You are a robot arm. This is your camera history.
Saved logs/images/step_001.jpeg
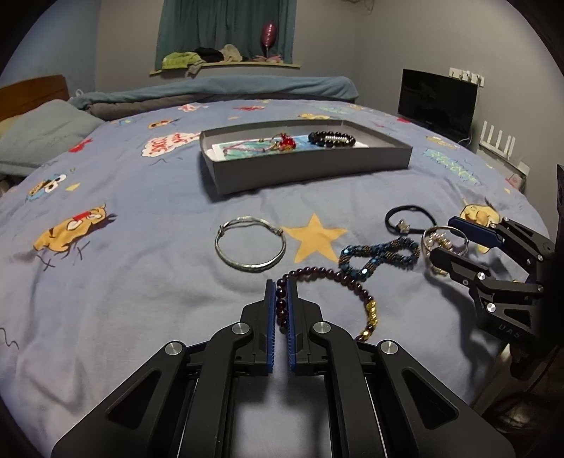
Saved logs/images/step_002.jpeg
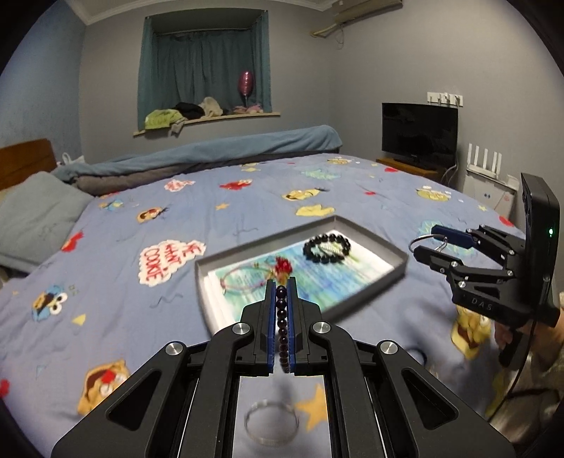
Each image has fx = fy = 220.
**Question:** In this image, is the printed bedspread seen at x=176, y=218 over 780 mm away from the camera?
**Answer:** no

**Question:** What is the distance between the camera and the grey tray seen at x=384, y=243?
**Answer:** roughly 343 mm

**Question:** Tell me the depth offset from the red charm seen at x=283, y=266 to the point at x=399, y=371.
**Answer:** roughly -305 mm

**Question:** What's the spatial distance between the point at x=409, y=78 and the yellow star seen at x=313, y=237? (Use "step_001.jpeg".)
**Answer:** roughly 1949 mm

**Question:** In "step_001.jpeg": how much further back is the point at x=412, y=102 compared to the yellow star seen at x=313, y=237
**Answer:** roughly 1139 mm

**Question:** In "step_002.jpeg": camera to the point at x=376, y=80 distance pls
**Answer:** roughly 1600 mm

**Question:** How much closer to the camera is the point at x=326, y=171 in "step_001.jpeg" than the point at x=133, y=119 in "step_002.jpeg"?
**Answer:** 1360 mm

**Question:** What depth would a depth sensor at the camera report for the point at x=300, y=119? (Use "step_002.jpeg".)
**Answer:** roughly 2358 mm

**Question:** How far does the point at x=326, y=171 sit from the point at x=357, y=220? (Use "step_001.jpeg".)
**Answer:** roughly 84 mm

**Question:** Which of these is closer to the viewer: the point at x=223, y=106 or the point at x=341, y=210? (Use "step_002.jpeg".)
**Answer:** the point at x=341, y=210

